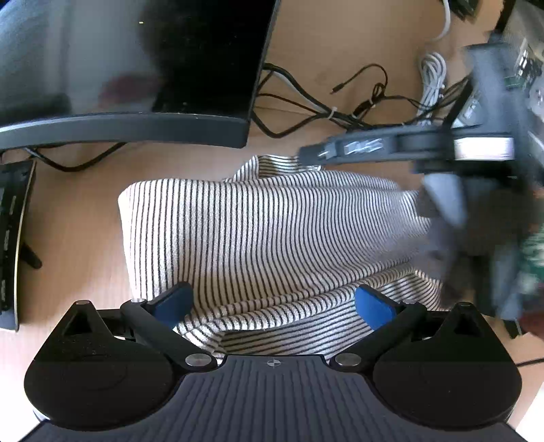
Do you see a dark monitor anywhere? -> Yes.
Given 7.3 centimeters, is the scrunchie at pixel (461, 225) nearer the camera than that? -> I don't see a scrunchie.
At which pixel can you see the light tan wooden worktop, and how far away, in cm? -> (78, 238), 16.6 centimeters
